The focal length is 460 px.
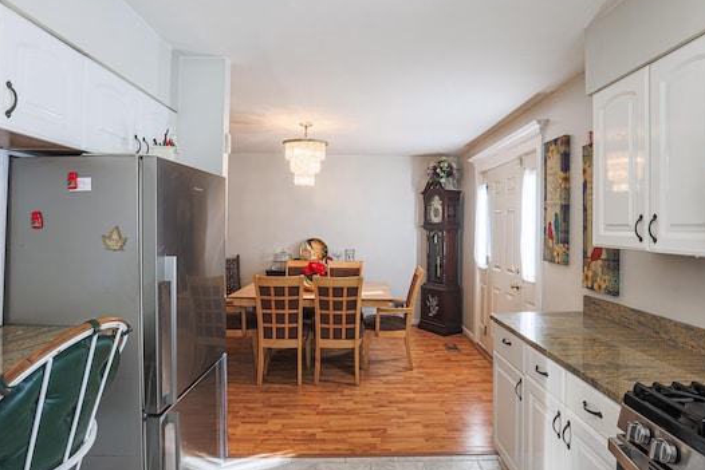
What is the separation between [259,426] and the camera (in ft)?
10.3

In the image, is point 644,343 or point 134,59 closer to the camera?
point 644,343

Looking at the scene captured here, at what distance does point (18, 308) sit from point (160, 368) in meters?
0.62

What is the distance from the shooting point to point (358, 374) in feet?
13.1

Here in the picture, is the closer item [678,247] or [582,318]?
[678,247]

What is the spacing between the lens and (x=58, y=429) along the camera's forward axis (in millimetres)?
1130

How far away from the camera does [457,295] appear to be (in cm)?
585

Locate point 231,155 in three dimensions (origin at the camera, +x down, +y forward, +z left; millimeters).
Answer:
(-1081, 6422, 1653)

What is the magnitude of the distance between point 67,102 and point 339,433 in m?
2.41

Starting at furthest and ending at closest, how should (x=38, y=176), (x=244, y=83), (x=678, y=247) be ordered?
(x=244, y=83), (x=38, y=176), (x=678, y=247)

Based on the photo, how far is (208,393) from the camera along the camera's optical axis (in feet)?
7.53

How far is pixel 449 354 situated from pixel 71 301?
389 cm

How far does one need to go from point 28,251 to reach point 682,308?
8.89 feet

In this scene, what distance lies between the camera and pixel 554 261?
3167 millimetres

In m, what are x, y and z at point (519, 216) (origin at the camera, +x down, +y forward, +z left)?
(-0.17, 4.02, -1.50)

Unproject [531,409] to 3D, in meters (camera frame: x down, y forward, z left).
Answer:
(0.79, 1.99, -0.81)

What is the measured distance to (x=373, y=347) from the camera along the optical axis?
523 cm

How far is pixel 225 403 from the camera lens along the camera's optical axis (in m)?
2.58

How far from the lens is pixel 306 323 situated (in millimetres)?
4409

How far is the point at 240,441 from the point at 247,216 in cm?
384

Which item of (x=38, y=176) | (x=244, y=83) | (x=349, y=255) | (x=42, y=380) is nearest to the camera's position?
(x=42, y=380)

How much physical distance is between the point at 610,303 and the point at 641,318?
28 centimetres

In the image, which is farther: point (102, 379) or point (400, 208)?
point (400, 208)
